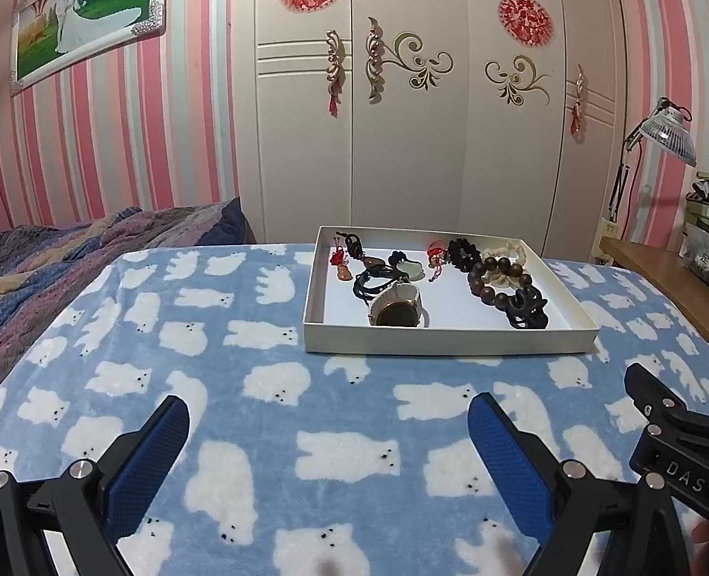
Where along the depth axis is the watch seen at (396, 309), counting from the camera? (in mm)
322 millimetres
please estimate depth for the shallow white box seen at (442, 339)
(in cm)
30.9 centimetres
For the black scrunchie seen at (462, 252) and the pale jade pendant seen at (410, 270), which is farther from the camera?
The black scrunchie
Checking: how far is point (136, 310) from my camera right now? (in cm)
35.2 centimetres
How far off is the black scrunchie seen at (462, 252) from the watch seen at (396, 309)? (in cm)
24.7 centimetres
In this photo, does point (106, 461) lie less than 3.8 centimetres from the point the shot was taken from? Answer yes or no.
No
